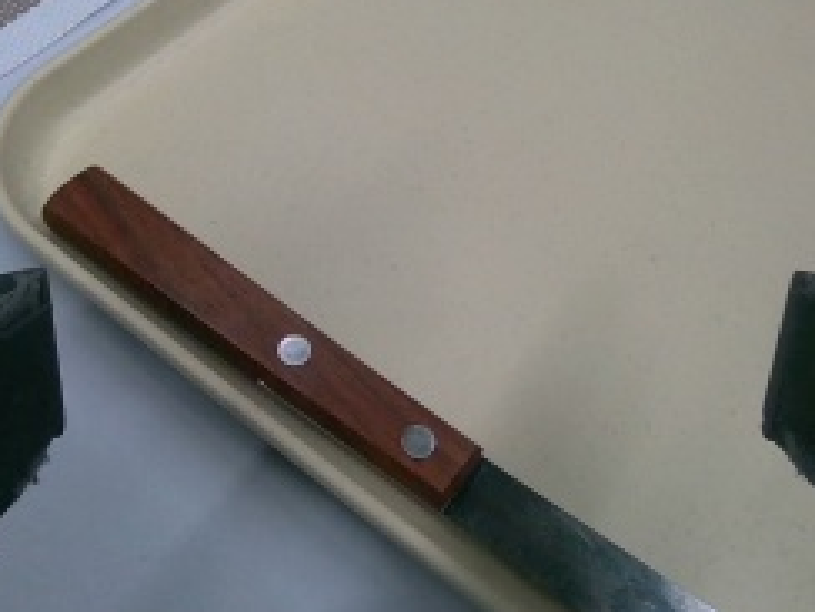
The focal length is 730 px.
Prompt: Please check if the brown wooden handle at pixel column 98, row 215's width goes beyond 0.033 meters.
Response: no

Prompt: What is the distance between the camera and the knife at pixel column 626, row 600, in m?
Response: The estimated depth of the knife at pixel column 626, row 600 from the camera is 0.117 meters.

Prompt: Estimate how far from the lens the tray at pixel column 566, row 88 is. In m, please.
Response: Seen from the camera, the tray at pixel column 566, row 88 lies at a depth of 0.191 meters.

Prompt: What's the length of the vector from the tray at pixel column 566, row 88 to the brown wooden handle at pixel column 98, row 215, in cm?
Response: The distance separating the tray at pixel column 566, row 88 and the brown wooden handle at pixel column 98, row 215 is roughly 12.2 centimeters.

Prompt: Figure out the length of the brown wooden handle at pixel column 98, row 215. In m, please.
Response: End to end, the brown wooden handle at pixel column 98, row 215 spans about 0.097 meters.

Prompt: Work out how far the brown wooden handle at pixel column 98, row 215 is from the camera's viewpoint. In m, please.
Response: The camera is separated from the brown wooden handle at pixel column 98, row 215 by 0.147 meters.

